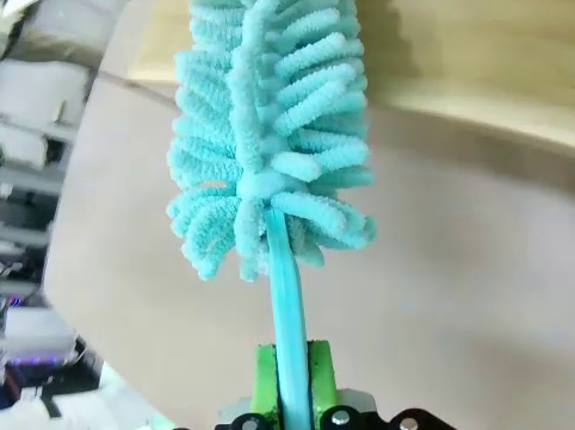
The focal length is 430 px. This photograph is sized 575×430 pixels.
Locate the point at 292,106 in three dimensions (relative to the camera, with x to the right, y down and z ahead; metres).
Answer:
(0.002, -0.041, 0.160)

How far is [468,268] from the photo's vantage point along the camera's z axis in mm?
327

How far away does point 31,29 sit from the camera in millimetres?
1749

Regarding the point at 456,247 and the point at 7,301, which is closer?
the point at 456,247

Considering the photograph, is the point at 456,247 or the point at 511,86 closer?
the point at 511,86

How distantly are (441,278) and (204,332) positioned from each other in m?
0.276

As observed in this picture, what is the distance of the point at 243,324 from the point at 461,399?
0.773 ft

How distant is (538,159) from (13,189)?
2683 millimetres

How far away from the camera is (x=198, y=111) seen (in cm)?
16.6

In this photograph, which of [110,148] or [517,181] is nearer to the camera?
[517,181]

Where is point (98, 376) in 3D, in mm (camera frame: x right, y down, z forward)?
(-981, 829, 1969)

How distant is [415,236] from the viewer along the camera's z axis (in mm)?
357

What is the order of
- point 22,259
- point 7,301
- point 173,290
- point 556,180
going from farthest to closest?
point 22,259 → point 7,301 → point 173,290 → point 556,180

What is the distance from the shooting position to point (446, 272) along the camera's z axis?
0.337 metres

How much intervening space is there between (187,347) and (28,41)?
2.023 m

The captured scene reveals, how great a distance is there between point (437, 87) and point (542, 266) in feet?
0.614

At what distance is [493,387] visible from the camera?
298 millimetres

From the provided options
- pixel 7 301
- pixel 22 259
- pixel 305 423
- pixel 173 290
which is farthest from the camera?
pixel 22 259

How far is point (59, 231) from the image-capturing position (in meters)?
0.721

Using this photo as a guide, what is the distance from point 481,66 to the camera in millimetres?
185

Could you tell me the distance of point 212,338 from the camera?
0.467 meters

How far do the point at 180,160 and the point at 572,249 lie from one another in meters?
0.289

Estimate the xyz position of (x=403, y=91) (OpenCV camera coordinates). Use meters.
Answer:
(0.058, -0.063, 0.206)
